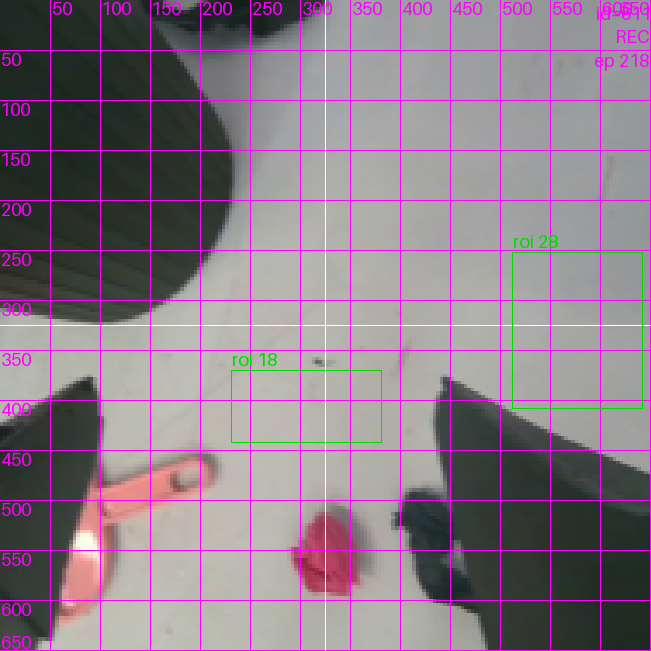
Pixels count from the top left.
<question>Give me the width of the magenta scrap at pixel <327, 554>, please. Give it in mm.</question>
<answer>Approximately 35 mm.</answer>
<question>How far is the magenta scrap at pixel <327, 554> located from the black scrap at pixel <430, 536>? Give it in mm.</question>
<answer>Close to 54 mm.</answer>
